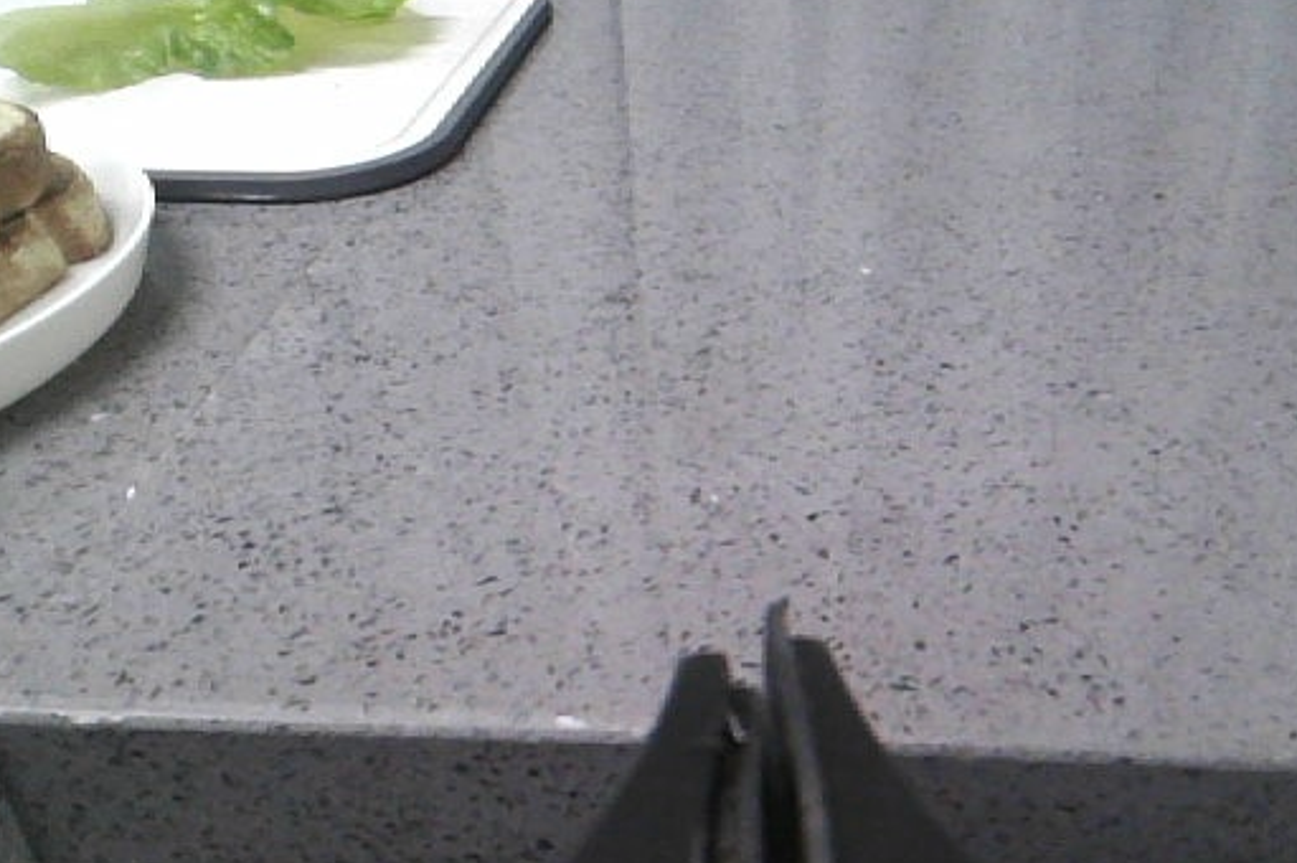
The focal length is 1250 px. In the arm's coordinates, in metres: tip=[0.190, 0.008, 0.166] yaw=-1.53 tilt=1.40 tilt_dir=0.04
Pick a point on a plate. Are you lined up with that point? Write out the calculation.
Plate: at (19, 346)
Where the gripper would land, going straight down: below the picture
Error right in the picture ≈ -0.152 m
Error up in the picture ≈ 0.145 m
Picture right, in the arm's axes = (cos(yaw), sin(yaw)) = (cos(-1.53), sin(-1.53)) = (0.041, -0.999)
Picture up, in the arm's axes = (-sin(yaw), cos(yaw)) = (0.999, 0.041)
Move = error right × picture right + error up × picture up = -0.152 × (0.041, -0.999) + 0.145 × (0.999, 0.041) = (0.139, 0.158) m
Goal = tip + move = (0.190, 0.008) + (0.139, 0.158) = (0.329, 0.166) m
Distance to move = √(0.139² + 0.158²) = 0.210 m
Lined up (within 0.02 m)? 0.210 ≥ 0.02, so no
